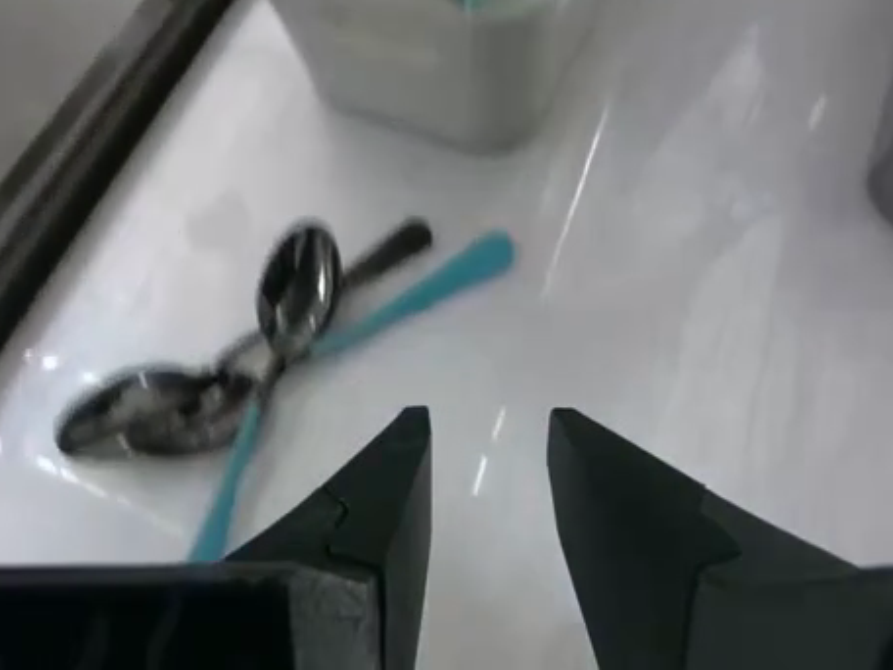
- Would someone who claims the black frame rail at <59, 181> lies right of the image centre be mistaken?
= yes
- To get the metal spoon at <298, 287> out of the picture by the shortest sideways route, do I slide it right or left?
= left
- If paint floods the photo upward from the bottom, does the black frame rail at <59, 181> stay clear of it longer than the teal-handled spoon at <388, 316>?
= yes
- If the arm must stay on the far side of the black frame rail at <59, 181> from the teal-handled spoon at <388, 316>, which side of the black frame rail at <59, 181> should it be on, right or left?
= left
